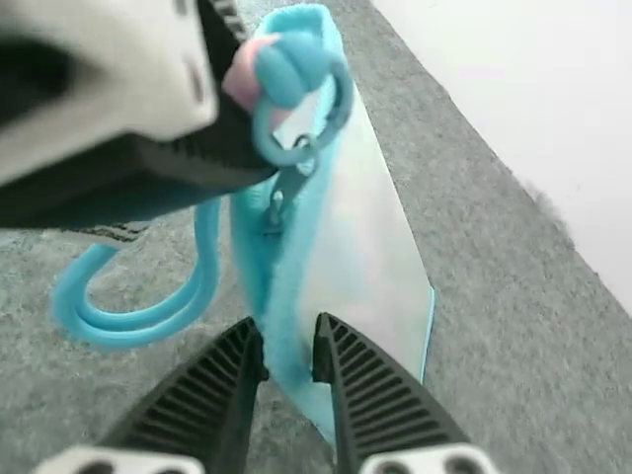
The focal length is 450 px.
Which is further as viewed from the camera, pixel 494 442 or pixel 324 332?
pixel 494 442

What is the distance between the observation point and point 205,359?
0.335 feet

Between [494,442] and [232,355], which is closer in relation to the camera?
[232,355]

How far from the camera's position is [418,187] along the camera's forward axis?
0.372 metres

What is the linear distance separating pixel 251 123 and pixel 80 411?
0.196 meters

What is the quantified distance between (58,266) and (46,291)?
0.051ft

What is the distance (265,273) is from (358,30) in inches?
15.77

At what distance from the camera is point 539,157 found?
0.406 metres

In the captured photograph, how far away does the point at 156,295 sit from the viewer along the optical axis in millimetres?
258

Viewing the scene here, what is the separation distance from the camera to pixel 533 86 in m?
0.394

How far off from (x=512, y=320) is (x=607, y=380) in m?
0.088

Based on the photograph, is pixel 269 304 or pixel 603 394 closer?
pixel 269 304

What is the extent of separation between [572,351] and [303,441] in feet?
0.733

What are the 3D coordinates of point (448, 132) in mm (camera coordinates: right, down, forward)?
(128, -92, 419)

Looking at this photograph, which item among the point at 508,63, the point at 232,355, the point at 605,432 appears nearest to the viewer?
the point at 232,355

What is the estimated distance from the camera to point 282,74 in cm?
8.5

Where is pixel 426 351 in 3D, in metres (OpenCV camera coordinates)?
(0.075, 0.078, 0.296)

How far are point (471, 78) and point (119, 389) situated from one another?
0.401 meters

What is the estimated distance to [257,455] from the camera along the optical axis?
23.6cm

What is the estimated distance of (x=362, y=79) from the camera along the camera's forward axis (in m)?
0.417

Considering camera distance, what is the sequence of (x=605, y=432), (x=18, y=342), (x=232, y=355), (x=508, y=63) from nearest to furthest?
(x=232, y=355), (x=18, y=342), (x=605, y=432), (x=508, y=63)

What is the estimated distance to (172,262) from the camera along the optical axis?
0.271 metres

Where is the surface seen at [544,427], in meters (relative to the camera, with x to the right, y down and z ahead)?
(0.156, 0.131, 0.302)
